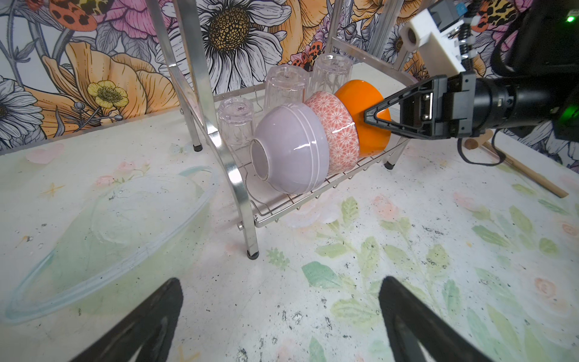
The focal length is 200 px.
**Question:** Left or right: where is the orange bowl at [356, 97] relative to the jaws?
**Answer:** The orange bowl at [356, 97] is positioned to the gripper's right.

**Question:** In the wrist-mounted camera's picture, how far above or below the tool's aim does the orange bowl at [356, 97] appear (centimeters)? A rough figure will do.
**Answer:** The vertical component of the orange bowl at [356, 97]'s offset from the gripper axis, in the wrist image, is 5 cm up.

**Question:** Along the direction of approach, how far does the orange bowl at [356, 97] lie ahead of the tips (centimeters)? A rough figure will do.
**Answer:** The approach-axis offset between the TCP and the orange bowl at [356, 97] is 23 cm.

